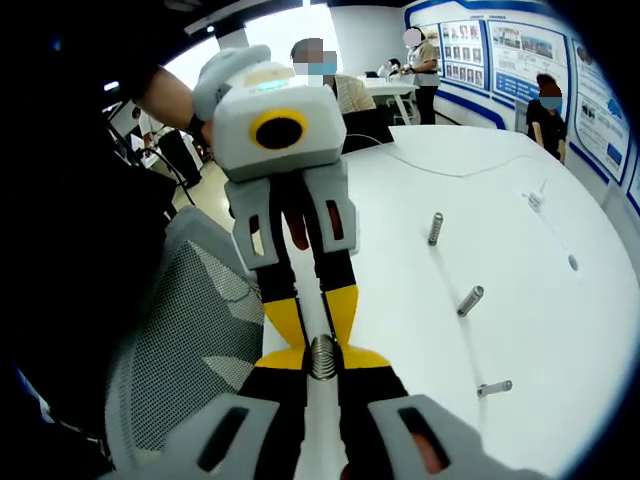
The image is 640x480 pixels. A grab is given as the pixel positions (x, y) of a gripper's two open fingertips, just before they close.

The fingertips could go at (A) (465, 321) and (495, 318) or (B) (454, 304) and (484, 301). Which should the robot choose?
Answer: B

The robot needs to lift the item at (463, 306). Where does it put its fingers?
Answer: [[459, 293], [479, 312]]

